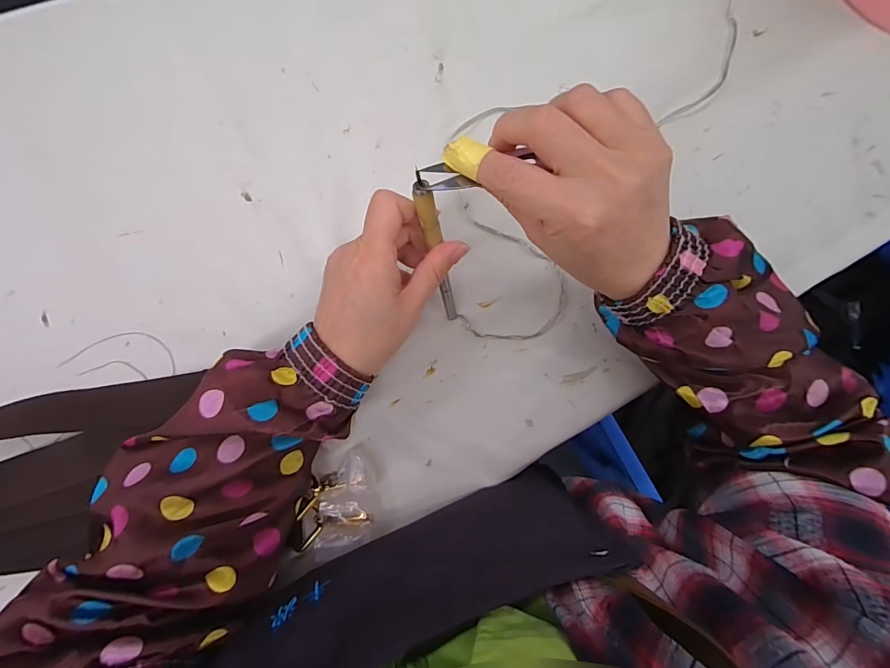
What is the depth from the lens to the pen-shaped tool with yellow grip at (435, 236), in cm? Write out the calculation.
Edges: (419, 170), (448, 319)
Physical size across the line of sight ≈ 10.3 cm
Apparent size = sqrt((448 - 419)^2 + (319 - 170)^2) = 152 px
Focal length ≈ 420 px
Depth = focal length * physical size / apparent size = 420 * 10.3 / 152 = 28.5 cm
